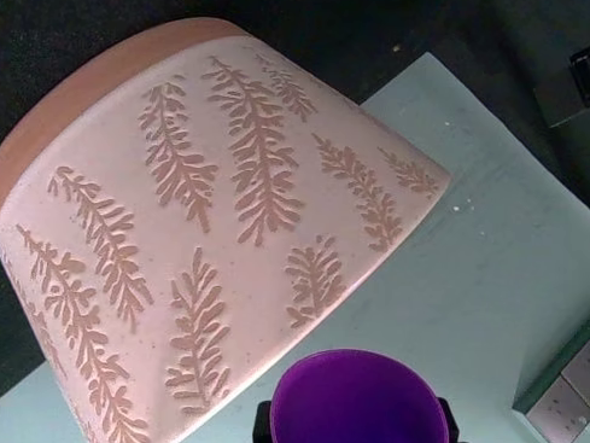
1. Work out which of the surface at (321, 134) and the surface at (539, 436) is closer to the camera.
The surface at (321, 134)
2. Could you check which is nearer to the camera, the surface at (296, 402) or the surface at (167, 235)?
The surface at (167, 235)
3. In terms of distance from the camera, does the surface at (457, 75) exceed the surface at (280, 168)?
Yes
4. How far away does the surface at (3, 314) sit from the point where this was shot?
22.4 cm
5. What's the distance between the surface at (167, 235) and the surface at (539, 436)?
82.0 cm
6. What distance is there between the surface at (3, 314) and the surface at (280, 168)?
18.9 cm
